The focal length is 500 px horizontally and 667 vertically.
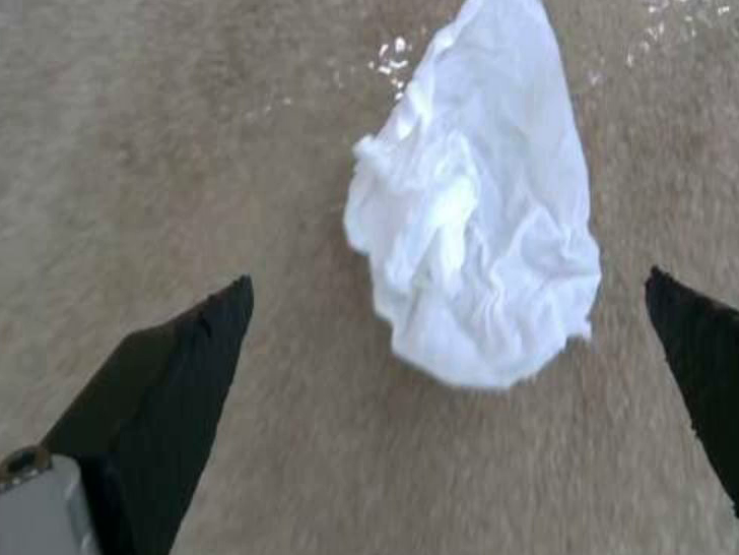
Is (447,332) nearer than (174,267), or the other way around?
(447,332)

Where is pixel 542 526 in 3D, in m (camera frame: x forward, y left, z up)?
(0.162, -0.059, -0.064)

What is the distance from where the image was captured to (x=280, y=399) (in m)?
0.184

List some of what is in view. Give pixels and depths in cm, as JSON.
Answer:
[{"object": "white tissue wad", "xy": [479, 236], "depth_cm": 16.4}]

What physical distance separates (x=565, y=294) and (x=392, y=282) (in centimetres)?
5.7

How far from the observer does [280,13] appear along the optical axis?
20.1 centimetres

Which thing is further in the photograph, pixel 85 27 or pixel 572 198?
pixel 85 27

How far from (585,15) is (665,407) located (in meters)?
0.116

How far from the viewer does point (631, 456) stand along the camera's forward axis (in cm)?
16.2

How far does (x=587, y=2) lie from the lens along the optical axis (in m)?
0.189

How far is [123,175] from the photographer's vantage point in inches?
7.93

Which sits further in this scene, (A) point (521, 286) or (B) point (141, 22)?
(B) point (141, 22)

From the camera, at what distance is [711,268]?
0.558 ft

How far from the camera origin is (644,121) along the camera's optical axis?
18.0cm

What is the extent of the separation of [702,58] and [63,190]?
24.9 cm

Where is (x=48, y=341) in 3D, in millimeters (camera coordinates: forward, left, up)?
(197, 121, -18)

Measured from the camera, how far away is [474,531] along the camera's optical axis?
16.5 centimetres
